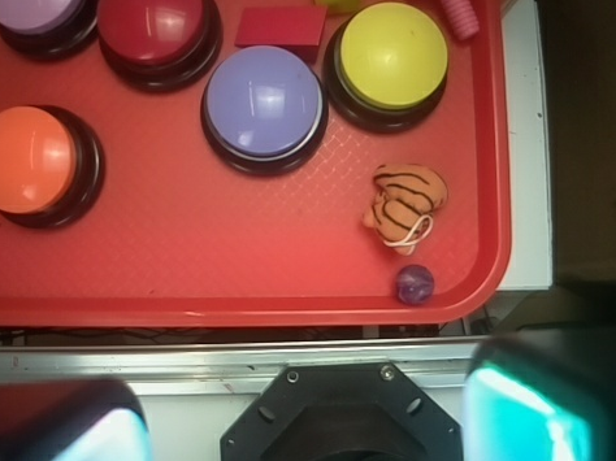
[request] camera to the surface at (377,116) distance pls
[millimetres] Format: JSON
[reply] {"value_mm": 293}
[request] i need the depth for the surface at (456,131)
[millimetres] Format: JSON
[reply] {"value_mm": 315}
[request] What is the depth value of the surface at (85,323)? [millimetres] Format: JSON
[reply] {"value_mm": 285}
[request] How far off is the surface at (160,278) from the surface at (342,75)? [millimetres] Format: JSON
[reply] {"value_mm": 186}
[request] Say the depth of the surface at (342,75). [millimetres] Format: JSON
[reply] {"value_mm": 287}
[request] Estimate how far from the lens the surface at (116,203) is. [millimetres] Format: JSON
[reply] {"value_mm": 303}
[request] Estimate how far from the lens the surface at (160,278) is. [millimetres] Format: JSON
[reply] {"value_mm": 299}
[request] What's the distance to the surface at (176,282) from the camera position? [millimetres] Format: JSON
[reply] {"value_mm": 299}
